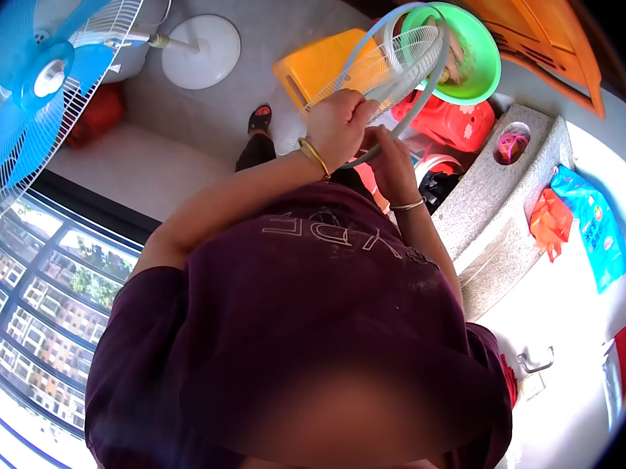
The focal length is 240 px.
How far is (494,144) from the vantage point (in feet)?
2.00

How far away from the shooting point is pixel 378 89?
18.77 inches

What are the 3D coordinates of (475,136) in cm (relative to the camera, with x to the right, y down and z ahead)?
(64.5, -38.3, 72.9)

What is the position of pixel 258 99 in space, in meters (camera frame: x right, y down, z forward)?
(-0.225, -0.598, 0.932)

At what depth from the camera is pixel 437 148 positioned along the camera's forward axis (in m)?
0.93

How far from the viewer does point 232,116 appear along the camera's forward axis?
952mm

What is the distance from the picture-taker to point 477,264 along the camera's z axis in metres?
0.94

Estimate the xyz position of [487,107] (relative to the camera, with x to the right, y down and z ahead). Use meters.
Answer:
(0.685, -0.485, 0.648)

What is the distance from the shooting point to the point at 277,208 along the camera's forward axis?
0.930ft

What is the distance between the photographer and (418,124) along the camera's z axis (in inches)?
35.03

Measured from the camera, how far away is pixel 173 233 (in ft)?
0.82

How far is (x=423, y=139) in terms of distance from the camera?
3.575ft

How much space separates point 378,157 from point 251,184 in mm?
215
